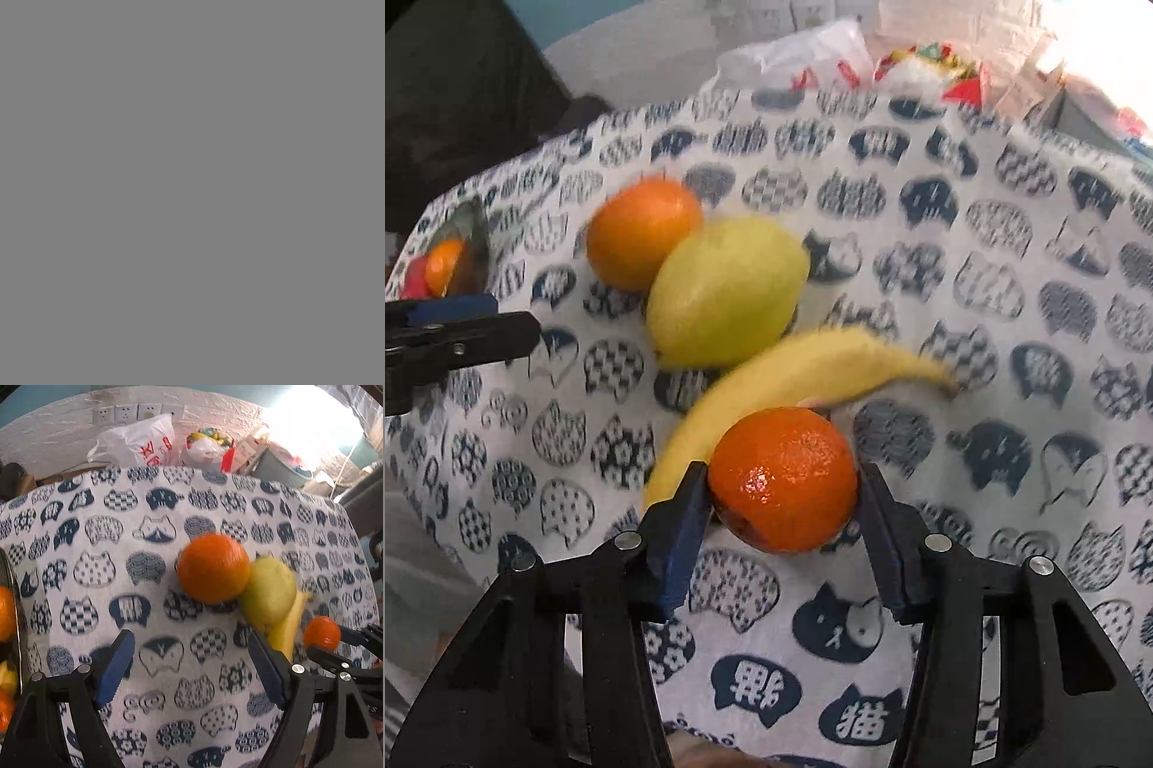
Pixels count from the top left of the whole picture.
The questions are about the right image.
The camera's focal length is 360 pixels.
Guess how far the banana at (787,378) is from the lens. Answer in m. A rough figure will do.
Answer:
Estimated at 0.15 m.
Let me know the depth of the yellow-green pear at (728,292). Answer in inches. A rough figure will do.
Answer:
5 in, roughly.
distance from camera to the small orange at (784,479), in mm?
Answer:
The depth is 100 mm.
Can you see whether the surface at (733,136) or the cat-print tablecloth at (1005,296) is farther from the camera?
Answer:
Looks like the surface at (733,136).
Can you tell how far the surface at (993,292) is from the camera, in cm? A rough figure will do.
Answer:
Looks like 16 cm.
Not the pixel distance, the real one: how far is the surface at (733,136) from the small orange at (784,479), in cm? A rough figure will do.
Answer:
~24 cm
